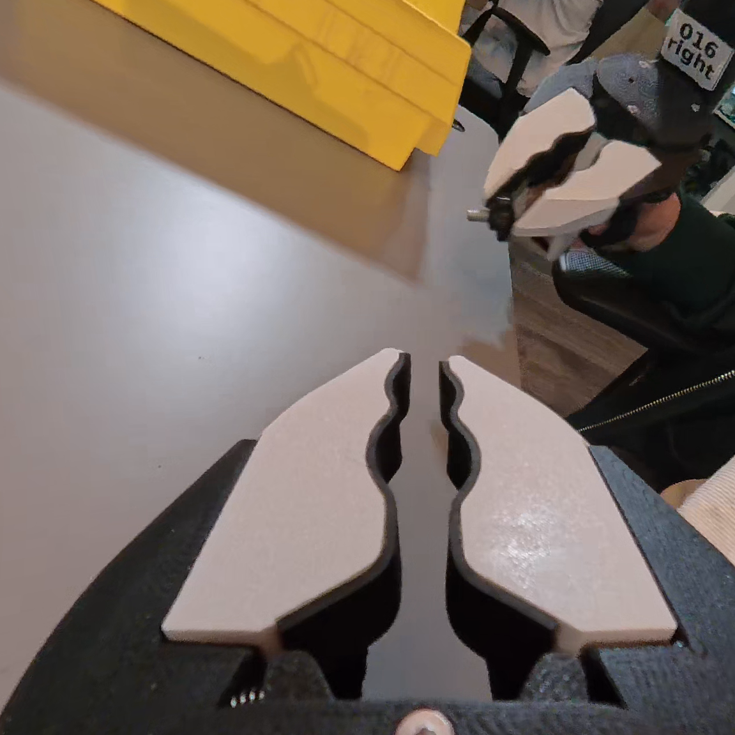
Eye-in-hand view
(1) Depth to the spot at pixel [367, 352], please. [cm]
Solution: 25.9 cm
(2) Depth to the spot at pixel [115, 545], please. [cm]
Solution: 15.6 cm
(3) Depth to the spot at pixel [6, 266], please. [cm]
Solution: 20.7 cm
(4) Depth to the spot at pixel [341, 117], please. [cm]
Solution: 39.2 cm
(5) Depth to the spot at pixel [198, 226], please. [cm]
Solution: 26.8 cm
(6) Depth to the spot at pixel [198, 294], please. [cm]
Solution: 23.8 cm
